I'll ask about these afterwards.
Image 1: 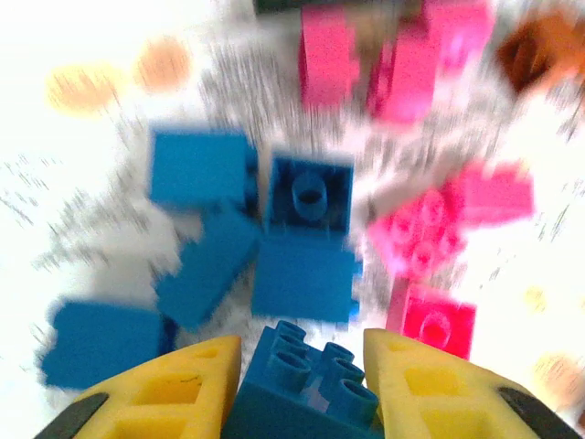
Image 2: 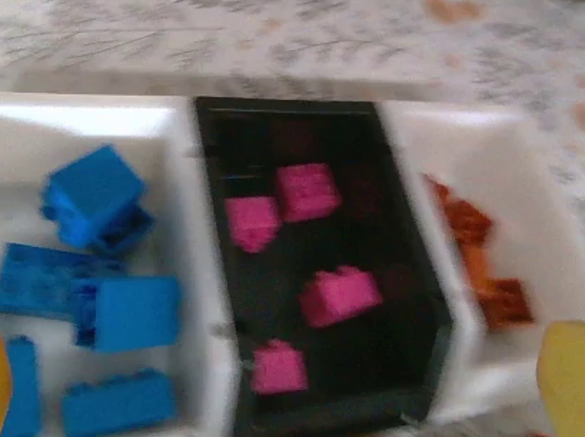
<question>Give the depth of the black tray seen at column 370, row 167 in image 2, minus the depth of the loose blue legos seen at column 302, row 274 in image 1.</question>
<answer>19.5cm.</answer>
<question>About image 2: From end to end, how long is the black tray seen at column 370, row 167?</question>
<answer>18.0cm.</answer>
